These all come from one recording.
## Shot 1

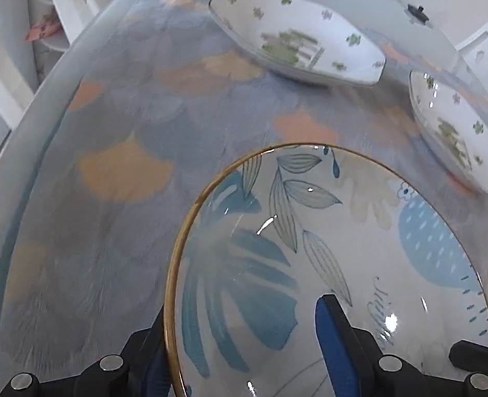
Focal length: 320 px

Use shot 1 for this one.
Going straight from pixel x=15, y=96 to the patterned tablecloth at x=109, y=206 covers 213 millimetres.
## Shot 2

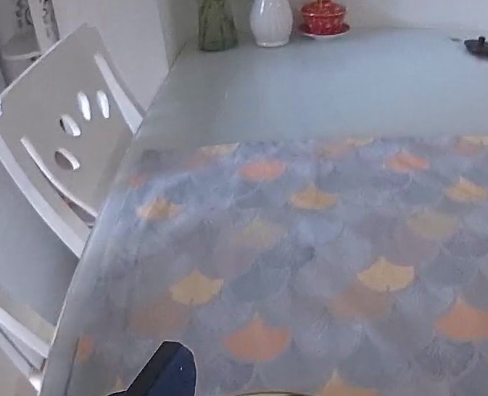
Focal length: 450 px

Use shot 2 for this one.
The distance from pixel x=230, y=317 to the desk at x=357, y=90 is 493 millimetres.
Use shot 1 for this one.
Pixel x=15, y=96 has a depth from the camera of 254 millimetres.
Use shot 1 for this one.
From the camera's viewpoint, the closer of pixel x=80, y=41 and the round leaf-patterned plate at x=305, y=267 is the round leaf-patterned plate at x=305, y=267.
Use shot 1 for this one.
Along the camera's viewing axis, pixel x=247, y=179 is 145 millimetres out.
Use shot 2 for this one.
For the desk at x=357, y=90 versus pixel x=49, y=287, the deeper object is pixel x=49, y=287.
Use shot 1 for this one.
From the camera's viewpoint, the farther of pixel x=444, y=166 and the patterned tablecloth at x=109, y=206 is pixel x=444, y=166.
